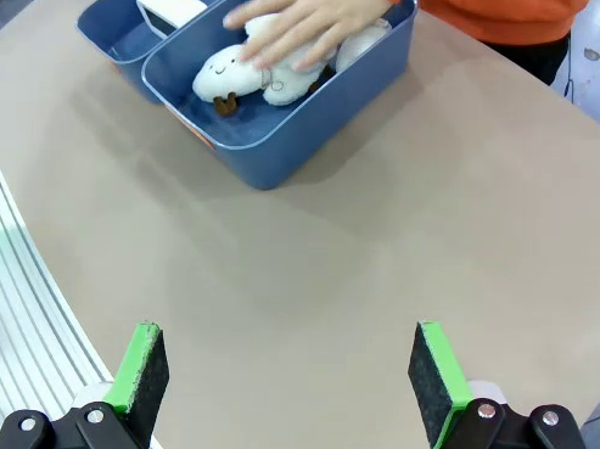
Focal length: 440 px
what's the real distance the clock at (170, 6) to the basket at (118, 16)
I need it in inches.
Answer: Straight line: 5.2 inches.
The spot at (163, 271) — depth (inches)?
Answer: Around 18.0 inches.
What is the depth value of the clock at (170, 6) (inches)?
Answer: I'd say 20.3 inches.
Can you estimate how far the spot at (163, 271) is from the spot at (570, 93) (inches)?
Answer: Roughly 67.3 inches in a straight line.
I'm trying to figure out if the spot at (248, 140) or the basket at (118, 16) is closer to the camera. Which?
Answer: It looks like the spot at (248, 140) is nearer.
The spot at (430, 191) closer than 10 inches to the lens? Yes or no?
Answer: No
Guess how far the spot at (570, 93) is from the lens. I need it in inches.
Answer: It's roughly 58.7 inches from the lens.
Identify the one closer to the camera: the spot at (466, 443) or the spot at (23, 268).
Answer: The nearer one is the spot at (466, 443).
